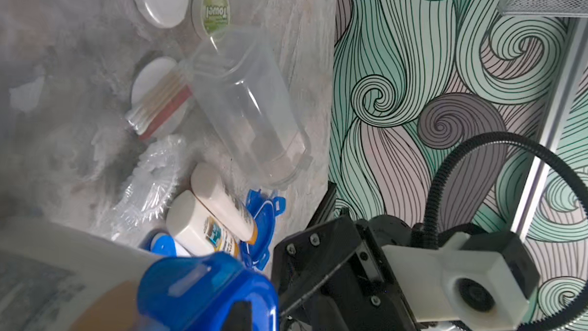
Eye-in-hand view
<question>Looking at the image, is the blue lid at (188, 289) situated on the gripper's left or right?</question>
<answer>left</answer>
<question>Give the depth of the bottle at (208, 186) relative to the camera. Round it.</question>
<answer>30 cm</answer>
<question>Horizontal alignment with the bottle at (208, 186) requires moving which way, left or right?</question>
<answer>left</answer>
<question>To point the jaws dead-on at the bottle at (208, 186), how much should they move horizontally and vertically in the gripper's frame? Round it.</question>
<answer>left 7 cm / down 10 cm</answer>
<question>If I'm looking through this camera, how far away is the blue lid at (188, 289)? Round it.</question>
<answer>10 cm</answer>
